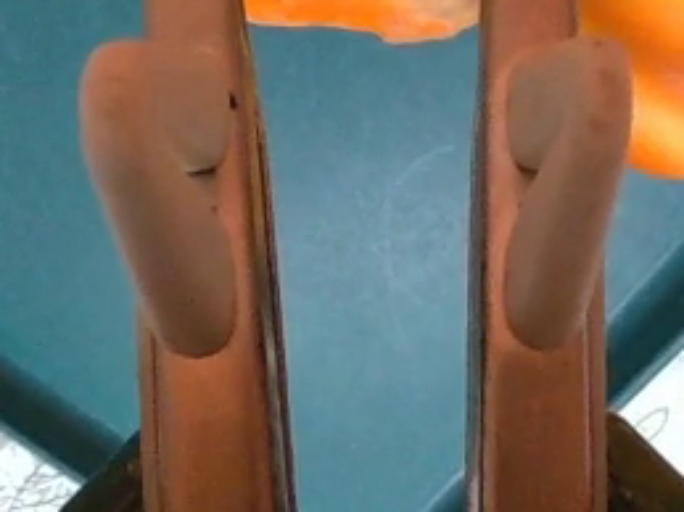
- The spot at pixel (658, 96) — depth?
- The spot at pixel (658, 96) appears at a camera distance of 15 cm.
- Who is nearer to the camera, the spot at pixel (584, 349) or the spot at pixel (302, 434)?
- Out of the spot at pixel (584, 349) and the spot at pixel (302, 434), closest to the camera is the spot at pixel (584, 349).
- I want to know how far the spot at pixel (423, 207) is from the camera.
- In this image, the depth of the spot at pixel (423, 207) is roughly 21 cm.
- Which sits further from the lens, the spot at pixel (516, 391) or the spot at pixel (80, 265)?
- As for the spot at pixel (80, 265) and the spot at pixel (516, 391), the farther away is the spot at pixel (80, 265).
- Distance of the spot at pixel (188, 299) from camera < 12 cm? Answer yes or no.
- Yes
